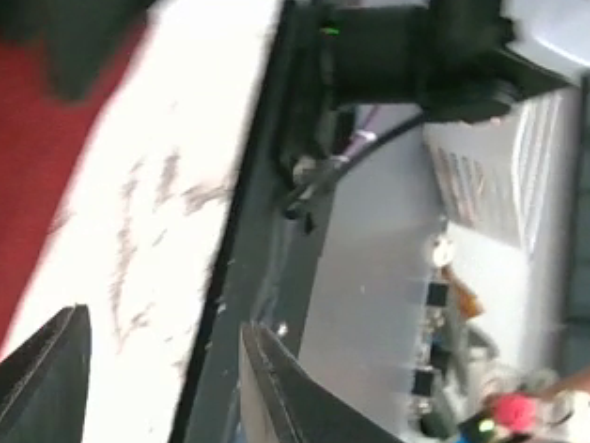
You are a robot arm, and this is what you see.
**Question:** Which one is less deep in the scene, point (17, 128) or point (577, 286)?
**Answer:** point (17, 128)

**Question:** 15 cm: is point (57, 346) farther than that from the camera? (Y/N)
**Answer:** N

**Question:** Point (203, 196) — depth, in cm?
**Answer:** 36.1 cm

**Question:** Need depth of point (89, 194) from the camera. (in cm)
**Answer:** 27.0 cm

